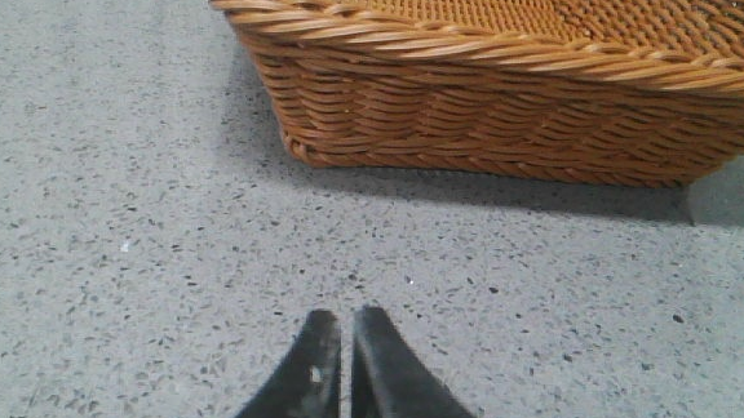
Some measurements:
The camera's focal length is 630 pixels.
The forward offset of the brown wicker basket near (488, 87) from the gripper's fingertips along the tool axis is 10.1 cm.
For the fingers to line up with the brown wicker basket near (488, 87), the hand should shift 4.6 cm right.
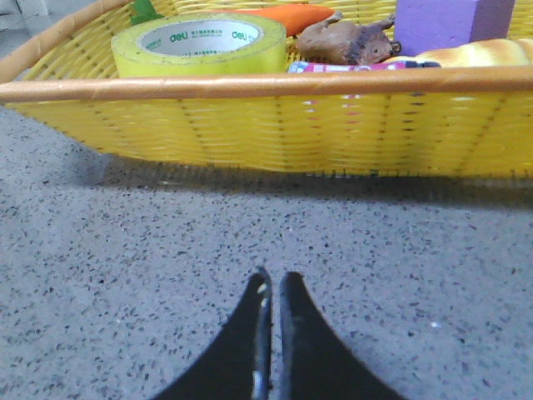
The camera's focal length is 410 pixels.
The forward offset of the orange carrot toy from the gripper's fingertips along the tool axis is 29.1 cm.
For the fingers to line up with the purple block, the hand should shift 13.2 cm right.
